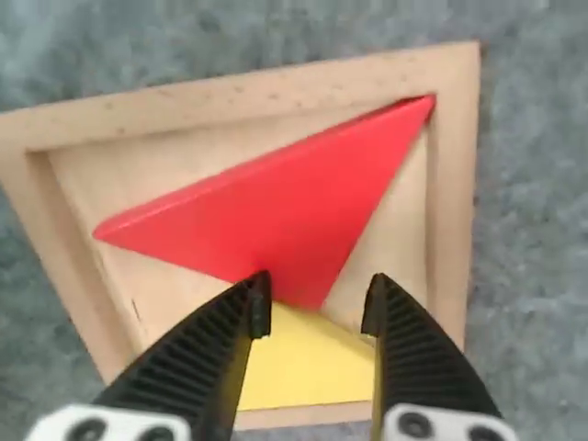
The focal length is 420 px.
Prompt: Which has the lower depth value, the yellow triangle seen at (303, 363) or point (270, 41)? Use a full sentence.
Response: Of the yellow triangle seen at (303, 363) and point (270, 41), the lower depth value goes to point (270, 41).

Prompt: What distance is the big red triangle seen at (285, 220) from the camera at? Answer in inches. Use a full sentence.
Response: The depth of the big red triangle seen at (285, 220) is 5.3 inches.

Prompt: what's the real distance the yellow triangle seen at (303, 363) to the tray seen at (231, 91)
Answer in inches. Use a full sentence.
Response: A straight line from the yellow triangle seen at (303, 363) to the tray seen at (231, 91) would be 4.1 inches long.

Prompt: Who is nearer to the camera, the tray seen at (231, 91) or point (501, 313)? Use a full sentence.
Response: Checking the tray seen at (231, 91) against point (501, 313), the one with less depth is the tray seen at (231, 91).

Prompt: Has point (546, 251) got more than 4 inches of space between it and the camera? Write 1 for yes and 0 for no.
Response: 1

Prompt: does the camera sit more than 8.6 inches from point (28, 166)
Write 1 for yes and 0 for no.
Response: 0

Prompt: depth of point (488, 73)
Answer in inches. Use a full sentence.
Response: From the lens, point (488, 73) is about 4.6 inches away.

